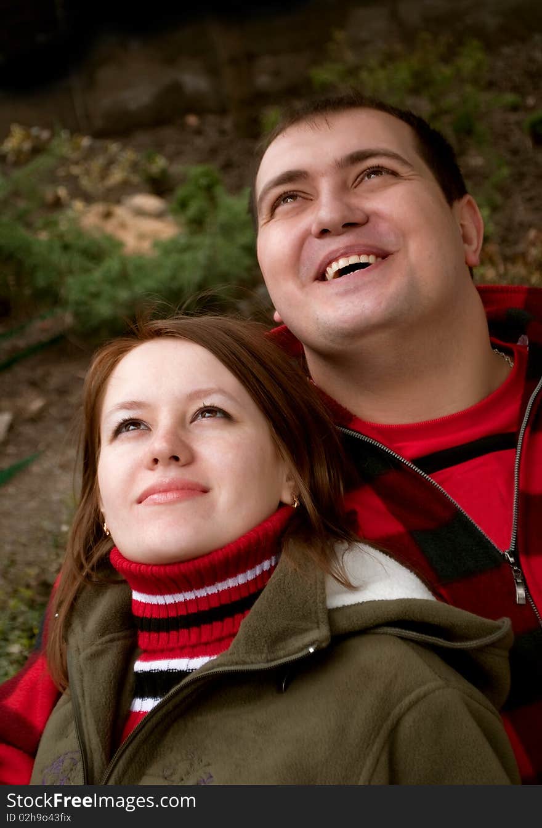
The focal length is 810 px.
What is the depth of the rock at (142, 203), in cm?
710.5
